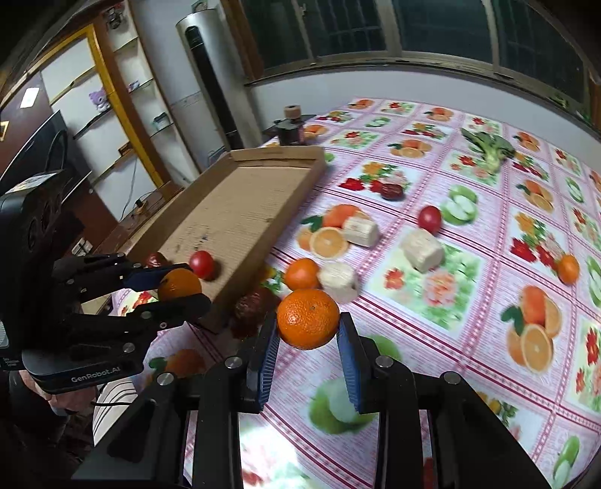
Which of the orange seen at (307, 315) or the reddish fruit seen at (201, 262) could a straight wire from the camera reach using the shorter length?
The orange.
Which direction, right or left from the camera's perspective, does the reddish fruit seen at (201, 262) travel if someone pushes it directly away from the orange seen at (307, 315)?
Left.
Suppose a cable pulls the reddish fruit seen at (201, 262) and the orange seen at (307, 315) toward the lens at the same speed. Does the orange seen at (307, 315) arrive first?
Yes.
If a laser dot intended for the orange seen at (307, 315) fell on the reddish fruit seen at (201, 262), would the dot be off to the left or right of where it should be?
Left.
